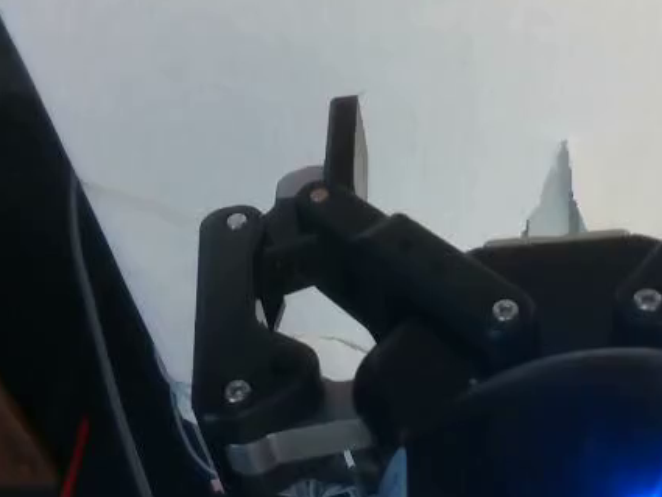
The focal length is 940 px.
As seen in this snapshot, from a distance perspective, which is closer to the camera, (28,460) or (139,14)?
(139,14)

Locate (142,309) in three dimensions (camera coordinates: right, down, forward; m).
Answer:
(-0.168, 0.054, 0.866)

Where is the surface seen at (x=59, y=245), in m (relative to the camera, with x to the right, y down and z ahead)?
(-0.399, -0.005, 1.438)

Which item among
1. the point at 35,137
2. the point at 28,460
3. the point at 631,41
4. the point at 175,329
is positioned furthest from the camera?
the point at 35,137

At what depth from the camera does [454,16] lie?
605 millimetres

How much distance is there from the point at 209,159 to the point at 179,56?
9.5 cm

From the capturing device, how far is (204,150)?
713 mm

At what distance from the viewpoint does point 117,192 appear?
2.472ft

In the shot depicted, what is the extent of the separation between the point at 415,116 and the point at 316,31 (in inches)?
3.77

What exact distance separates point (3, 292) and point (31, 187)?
0.18m

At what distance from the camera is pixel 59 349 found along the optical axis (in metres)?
1.34

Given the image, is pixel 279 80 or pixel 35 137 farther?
pixel 35 137

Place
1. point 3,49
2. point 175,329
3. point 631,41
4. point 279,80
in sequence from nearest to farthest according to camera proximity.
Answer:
point 631,41, point 279,80, point 175,329, point 3,49

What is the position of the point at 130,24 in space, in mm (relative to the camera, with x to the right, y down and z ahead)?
(-131, -148, 632)

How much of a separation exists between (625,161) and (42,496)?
0.89 meters

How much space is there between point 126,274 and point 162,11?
0.28m

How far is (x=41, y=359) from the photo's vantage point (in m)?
1.34

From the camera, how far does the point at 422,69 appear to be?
63.8cm

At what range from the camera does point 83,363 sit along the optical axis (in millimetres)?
1322

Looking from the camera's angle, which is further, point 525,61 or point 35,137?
point 35,137

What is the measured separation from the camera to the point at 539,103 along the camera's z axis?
0.65 metres

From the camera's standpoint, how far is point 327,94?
662 mm

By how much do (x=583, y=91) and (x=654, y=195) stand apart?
0.393 ft
